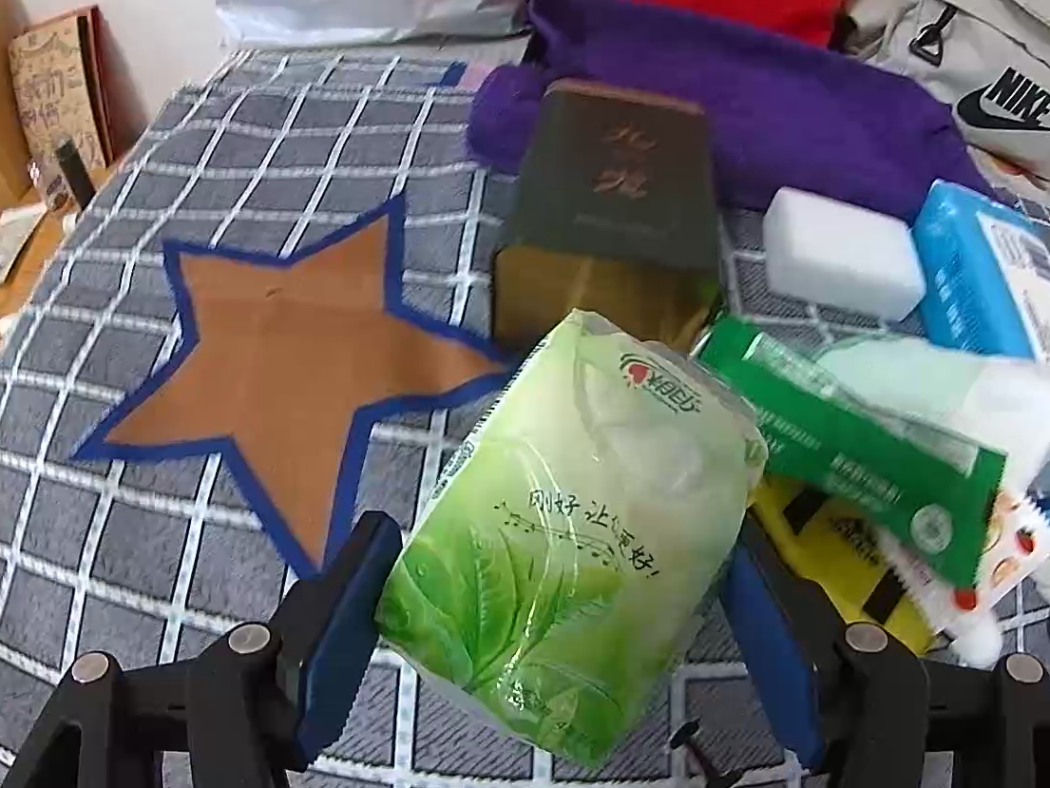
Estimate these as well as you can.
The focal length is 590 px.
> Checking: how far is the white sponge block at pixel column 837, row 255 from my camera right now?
roughly 9.9 inches
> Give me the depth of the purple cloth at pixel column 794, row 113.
roughly 14.8 inches
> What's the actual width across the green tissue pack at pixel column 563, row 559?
roughly 2.2 inches
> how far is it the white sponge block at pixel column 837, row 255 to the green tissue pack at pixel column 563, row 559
roughly 8.7 inches
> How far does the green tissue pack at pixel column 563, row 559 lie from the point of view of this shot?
roughly 3.8 inches
